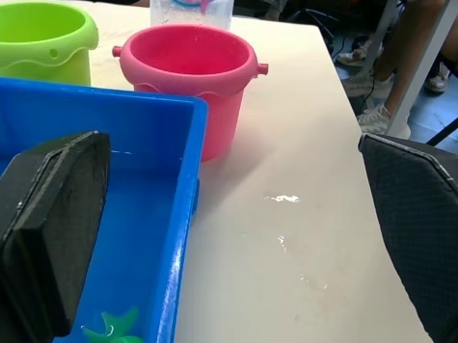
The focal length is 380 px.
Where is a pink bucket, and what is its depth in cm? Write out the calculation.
Position in the image: (203, 63)
Endpoints: (153, 27), (238, 115)
Size in the image = √((238 - 153)² + (115 - 27)²) = 122 px
Physical size ≈ 10.9 cm
Distance = focal length · physical size / size in the image = 380 · 10.9 / 122 = 34.0 cm
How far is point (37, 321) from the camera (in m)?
0.06
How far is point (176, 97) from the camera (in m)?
0.27
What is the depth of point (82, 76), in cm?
33.5
